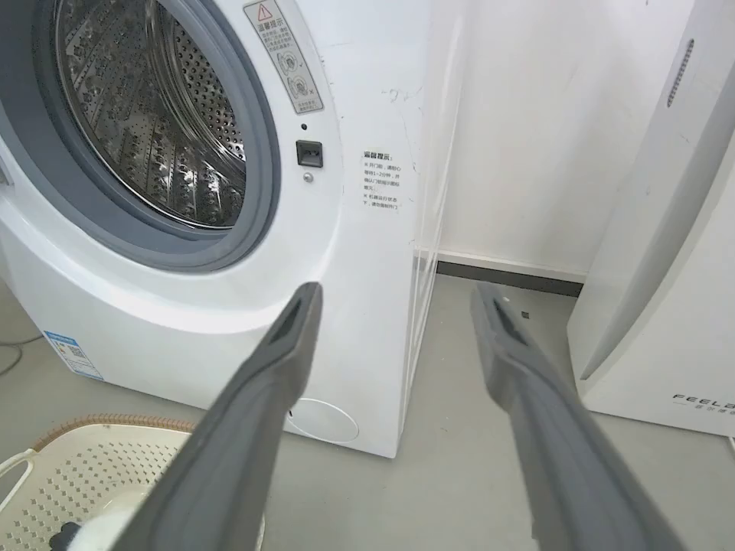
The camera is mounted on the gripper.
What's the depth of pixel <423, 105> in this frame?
262 mm
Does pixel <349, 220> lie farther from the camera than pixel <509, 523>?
no
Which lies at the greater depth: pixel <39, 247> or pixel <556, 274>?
pixel <556, 274>
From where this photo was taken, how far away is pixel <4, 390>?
722 mm
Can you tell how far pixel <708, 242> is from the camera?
401 mm
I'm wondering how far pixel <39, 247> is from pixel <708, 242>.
829 mm
